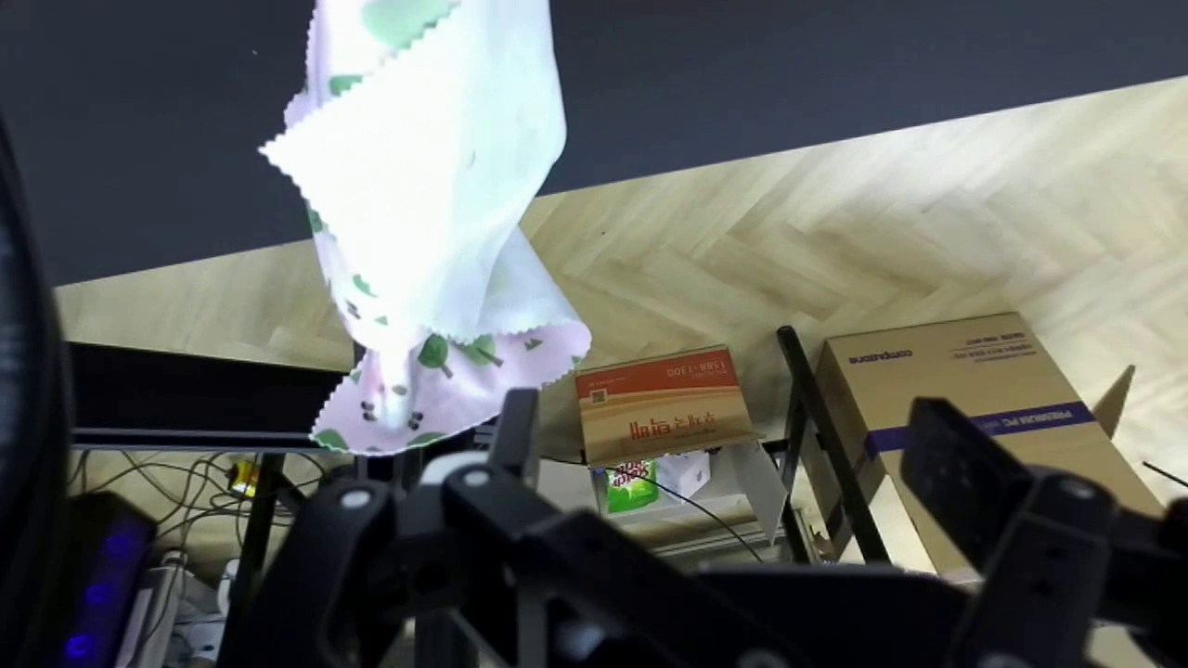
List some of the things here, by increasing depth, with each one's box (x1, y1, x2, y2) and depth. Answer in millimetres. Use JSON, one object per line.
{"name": "green package", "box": [605, 459, 660, 513], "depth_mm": 1720}
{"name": "orange cardboard box", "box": [575, 346, 756, 467], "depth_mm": 1793}
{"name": "brown cardboard box", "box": [819, 314, 1162, 574], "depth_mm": 1827}
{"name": "white open box", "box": [591, 443, 788, 541], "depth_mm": 1965}

